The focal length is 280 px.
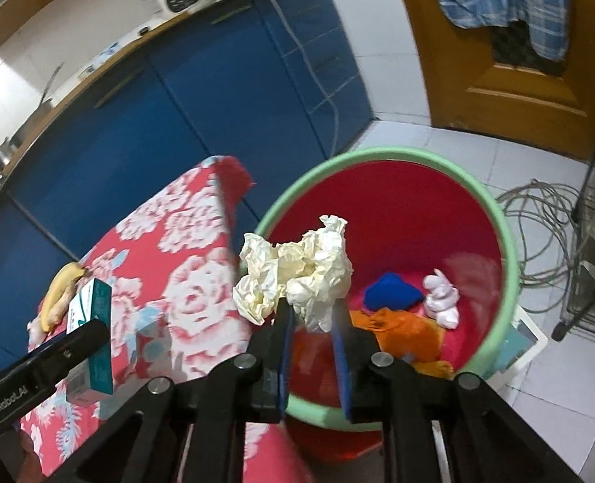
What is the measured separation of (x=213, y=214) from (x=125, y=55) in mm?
535

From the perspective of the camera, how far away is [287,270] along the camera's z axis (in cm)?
13.3

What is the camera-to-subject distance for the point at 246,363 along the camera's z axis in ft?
0.259

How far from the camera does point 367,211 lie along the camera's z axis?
0.321 metres

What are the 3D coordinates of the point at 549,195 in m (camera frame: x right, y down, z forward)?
(0.835, -0.148, 0.650)

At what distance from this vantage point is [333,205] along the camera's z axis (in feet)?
1.029

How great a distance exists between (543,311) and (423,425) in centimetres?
76.1

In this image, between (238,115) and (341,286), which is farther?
(238,115)

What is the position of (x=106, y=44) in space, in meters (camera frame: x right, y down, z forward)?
(-0.777, -0.774, 0.724)

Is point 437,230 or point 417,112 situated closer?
point 437,230

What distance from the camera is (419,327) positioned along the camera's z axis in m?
0.354

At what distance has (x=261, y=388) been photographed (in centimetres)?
7.4

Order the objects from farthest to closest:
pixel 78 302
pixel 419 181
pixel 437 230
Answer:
pixel 437 230 → pixel 419 181 → pixel 78 302

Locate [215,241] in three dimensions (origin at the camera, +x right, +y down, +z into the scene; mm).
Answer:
(-81, 0, 273)

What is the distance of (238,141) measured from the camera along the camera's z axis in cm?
80.2

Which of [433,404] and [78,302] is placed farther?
[78,302]

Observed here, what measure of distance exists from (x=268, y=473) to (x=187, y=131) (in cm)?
75.1

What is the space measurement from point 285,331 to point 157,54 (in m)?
0.744

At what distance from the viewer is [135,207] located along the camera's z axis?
0.645m

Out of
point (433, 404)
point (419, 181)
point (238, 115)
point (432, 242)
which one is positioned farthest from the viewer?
point (238, 115)

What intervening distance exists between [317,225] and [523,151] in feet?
3.342

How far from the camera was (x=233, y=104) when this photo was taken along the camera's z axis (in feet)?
2.431

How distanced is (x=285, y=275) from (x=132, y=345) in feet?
0.686
